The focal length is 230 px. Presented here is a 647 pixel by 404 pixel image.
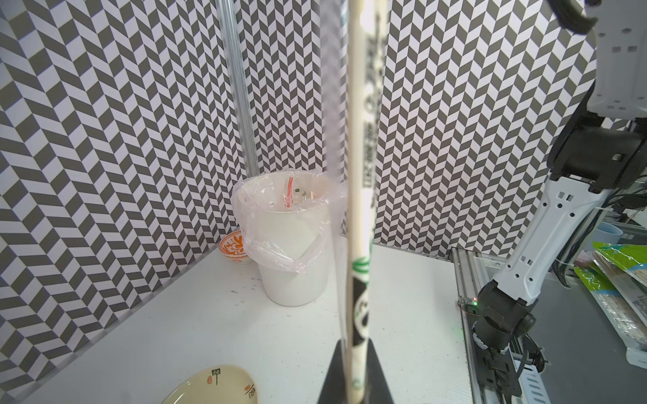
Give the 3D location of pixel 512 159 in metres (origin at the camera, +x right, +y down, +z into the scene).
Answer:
(0.421, -0.136, 0.564)

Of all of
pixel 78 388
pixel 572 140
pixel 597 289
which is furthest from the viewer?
pixel 597 289

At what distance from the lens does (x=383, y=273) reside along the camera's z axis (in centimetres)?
62.0

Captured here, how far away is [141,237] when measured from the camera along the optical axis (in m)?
0.49

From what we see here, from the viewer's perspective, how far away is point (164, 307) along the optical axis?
0.49 metres

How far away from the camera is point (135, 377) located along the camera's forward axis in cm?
39.2

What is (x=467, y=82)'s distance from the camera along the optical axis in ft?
1.69

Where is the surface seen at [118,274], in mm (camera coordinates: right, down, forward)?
(-459, 110, 460)

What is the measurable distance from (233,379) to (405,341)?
329mm

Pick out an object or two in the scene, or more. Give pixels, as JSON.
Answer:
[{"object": "clear bag", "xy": [290, 244]}, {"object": "orange-patterned bowl", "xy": [236, 246]}]

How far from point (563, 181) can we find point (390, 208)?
1.377 ft

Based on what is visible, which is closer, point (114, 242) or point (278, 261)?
point (278, 261)

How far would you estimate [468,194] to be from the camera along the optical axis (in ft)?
2.06

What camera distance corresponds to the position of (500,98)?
0.52 m

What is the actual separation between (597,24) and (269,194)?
0.50 m

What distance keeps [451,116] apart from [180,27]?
0.64 meters

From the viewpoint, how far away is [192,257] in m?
0.62

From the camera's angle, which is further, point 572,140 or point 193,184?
point 193,184
